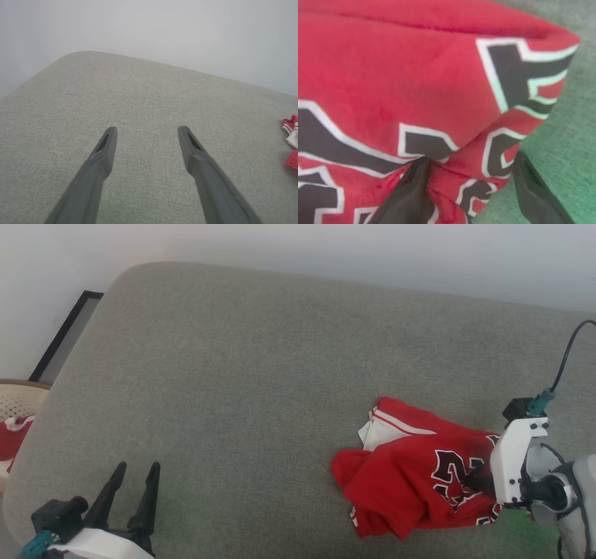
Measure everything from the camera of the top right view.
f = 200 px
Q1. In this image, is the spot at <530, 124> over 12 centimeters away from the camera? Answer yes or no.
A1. No

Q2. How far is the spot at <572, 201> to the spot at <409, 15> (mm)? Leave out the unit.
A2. 101

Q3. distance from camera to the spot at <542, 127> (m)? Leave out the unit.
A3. 0.080

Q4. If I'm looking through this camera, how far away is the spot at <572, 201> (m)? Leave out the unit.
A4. 0.082

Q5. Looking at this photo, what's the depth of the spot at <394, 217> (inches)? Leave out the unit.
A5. 2.6

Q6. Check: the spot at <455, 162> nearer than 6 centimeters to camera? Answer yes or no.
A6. No

